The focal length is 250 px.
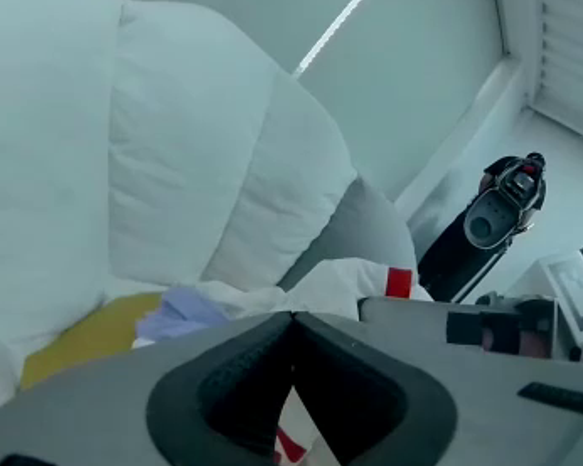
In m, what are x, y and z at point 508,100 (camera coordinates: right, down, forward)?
(2.418, -1.366, 2.052)

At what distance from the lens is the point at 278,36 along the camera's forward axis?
0.967 m

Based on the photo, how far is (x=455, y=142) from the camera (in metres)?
2.179

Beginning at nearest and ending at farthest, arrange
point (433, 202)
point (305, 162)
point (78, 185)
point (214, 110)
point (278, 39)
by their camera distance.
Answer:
1. point (78, 185)
2. point (214, 110)
3. point (305, 162)
4. point (278, 39)
5. point (433, 202)

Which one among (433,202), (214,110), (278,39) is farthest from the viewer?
(433,202)

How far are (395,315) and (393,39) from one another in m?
1.740

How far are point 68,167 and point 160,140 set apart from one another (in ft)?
0.319

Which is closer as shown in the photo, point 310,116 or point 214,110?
point 214,110

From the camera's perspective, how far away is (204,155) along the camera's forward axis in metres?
0.282

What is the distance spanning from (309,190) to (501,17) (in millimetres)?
2927

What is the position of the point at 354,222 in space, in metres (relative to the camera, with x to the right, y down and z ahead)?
(0.114, -0.017, 0.452)

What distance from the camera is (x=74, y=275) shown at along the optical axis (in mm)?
199

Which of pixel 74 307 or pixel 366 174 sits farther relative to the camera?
pixel 366 174

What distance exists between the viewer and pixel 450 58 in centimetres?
154.8

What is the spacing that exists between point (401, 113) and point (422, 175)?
86.9 centimetres

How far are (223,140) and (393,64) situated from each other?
1.634 m

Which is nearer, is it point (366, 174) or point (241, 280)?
point (241, 280)

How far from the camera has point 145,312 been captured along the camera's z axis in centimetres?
25.8

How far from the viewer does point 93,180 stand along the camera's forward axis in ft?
0.663

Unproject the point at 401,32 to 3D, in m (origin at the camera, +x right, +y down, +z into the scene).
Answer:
(0.713, -1.239, 1.222)

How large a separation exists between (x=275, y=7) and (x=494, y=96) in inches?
96.61

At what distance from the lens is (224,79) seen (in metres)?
0.285

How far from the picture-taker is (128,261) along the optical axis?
26.2 cm
